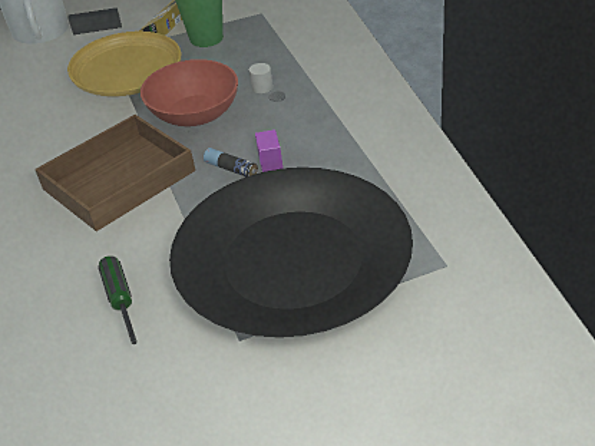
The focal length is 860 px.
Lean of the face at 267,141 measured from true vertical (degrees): 89
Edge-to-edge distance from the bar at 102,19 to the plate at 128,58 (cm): 4.8
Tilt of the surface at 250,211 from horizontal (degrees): 19
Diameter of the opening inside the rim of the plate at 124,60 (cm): 14.4
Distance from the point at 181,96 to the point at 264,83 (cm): 10.8
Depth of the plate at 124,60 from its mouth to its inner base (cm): 1.3
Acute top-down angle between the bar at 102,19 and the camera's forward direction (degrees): 84
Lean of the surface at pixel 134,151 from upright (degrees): 90
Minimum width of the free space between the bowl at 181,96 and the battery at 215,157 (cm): 4.5
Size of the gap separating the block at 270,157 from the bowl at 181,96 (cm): 6.7
